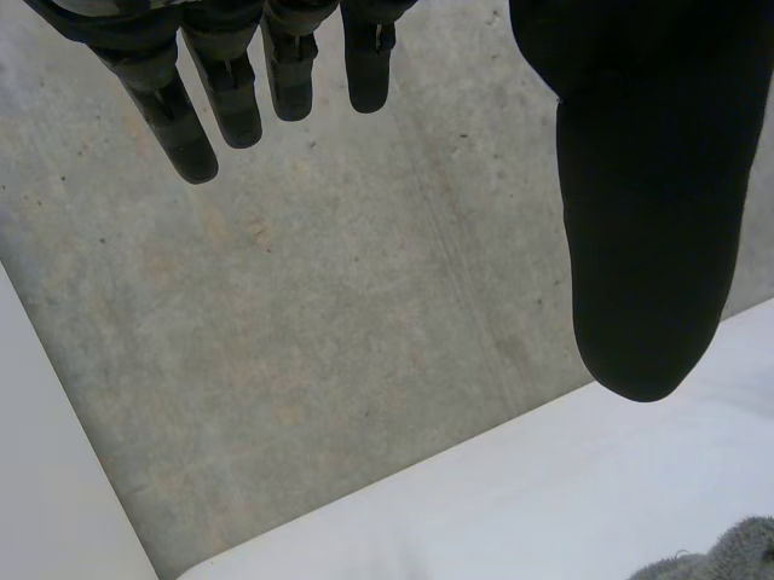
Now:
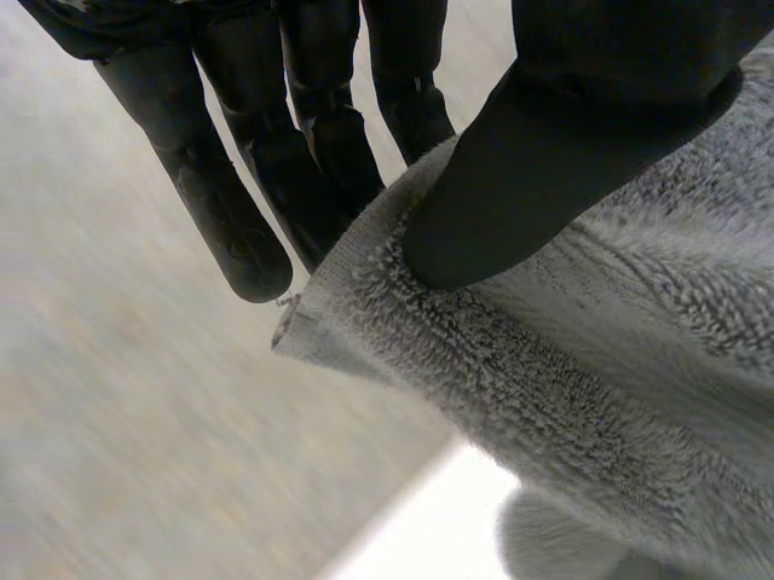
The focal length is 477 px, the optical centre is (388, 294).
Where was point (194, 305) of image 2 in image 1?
[312, 227]
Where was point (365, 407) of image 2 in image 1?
[431, 364]
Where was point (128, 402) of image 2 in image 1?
[237, 295]
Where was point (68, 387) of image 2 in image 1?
[193, 266]
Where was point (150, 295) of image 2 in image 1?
[278, 207]
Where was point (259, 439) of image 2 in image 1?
[333, 360]
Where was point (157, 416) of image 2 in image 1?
[257, 313]
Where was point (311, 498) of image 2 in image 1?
[361, 423]
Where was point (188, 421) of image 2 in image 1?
[280, 326]
